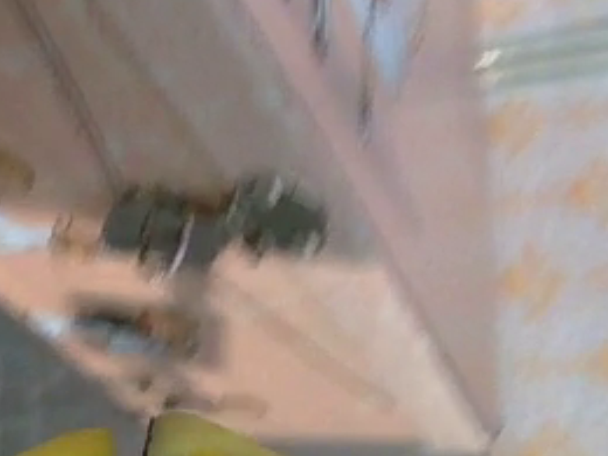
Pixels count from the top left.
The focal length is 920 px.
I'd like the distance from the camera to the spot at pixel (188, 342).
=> Approx. 7.7 inches.
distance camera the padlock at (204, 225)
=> Approx. 5.8 inches.
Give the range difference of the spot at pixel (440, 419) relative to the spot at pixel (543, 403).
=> Approx. -21.9 inches.
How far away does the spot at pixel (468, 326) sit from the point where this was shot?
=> Approx. 8.6 inches.
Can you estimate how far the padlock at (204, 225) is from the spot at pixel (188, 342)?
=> Approx. 2.2 inches.
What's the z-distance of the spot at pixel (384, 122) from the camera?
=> Approx. 6.9 inches.
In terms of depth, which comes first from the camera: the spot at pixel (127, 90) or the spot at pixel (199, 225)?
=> The spot at pixel (127, 90).
